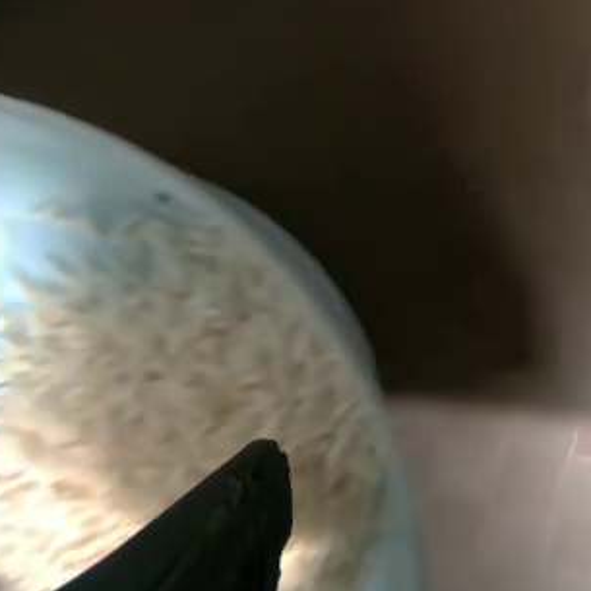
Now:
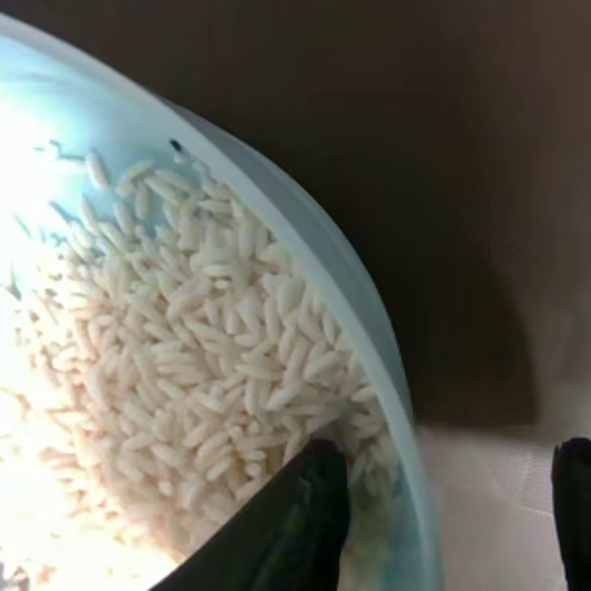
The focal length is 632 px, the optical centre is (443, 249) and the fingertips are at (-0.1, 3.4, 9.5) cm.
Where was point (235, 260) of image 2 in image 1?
[226, 300]
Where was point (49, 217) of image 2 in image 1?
[55, 270]
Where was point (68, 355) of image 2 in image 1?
[77, 393]
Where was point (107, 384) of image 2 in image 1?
[115, 418]
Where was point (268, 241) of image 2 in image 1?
[256, 282]
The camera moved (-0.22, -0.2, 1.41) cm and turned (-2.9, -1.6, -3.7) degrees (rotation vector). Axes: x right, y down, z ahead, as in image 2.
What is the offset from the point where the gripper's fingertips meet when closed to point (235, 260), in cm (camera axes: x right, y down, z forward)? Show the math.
Same point in image 1: (226, 300)
Lens distortion: small
Corrected for the turn = (226, 300) rotated by (2.9, 1.6, 3.7) degrees = (244, 254)
Parallax in x = 244 − 235 = 9 px, too small to triangulate
Depth by eye ≈ 9.3 cm
Right of the camera = (x − centre x) × depth ÷ focal length = (235 − 443) × 9.3 ÷ 632 = -3.1 cm
Down from the camera = (y − centre y) × depth ÷ focal length = (260 − 249) × 9.3 ÷ 632 = 0.2 cm
Offset = (right, down, depth) − fingertips = (-3.1, 0.2, 9.3) − (-0.1, 3.4, 9.5) = (-3.0, -3.2, -0.2) cm
Is that point where the fingertips would close? no
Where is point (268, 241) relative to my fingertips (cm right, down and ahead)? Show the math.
Same point in image 1: (256, 282)
Lens distortion: small, but the parallax is too slight for a reliable depth
Depth by eye ≈ 9.2 cm
Right of the camera = (x − centre x) × depth ÷ focal length = (268 − 443) × 9.2 ÷ 632 = -2.5 cm
Down from the camera = (y − centre y) × depth ÷ focal length = (241 − 249) × 9.2 ÷ 632 = -0.1 cm
Offset = (right, down, depth) − fingertips = (-2.5, -0.1, 9.2) − (-0.1, 3.4, 9.5) = (-2.4, -3.5, -0.3) cm
Is that point where the fingertips would close? no
